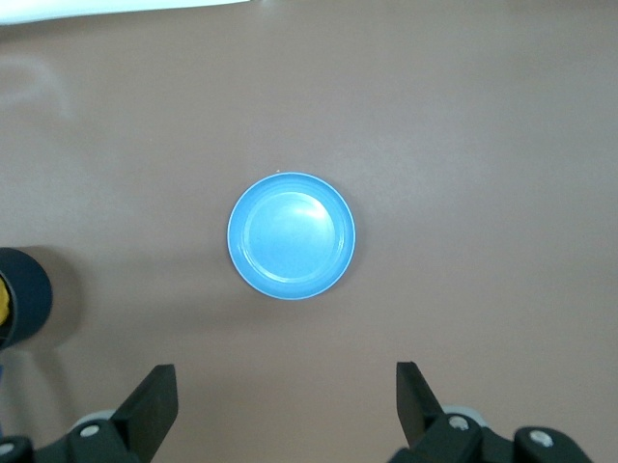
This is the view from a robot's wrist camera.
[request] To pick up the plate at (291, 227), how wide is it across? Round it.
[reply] Around 20 cm
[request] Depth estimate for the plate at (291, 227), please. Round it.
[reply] Around 59 cm
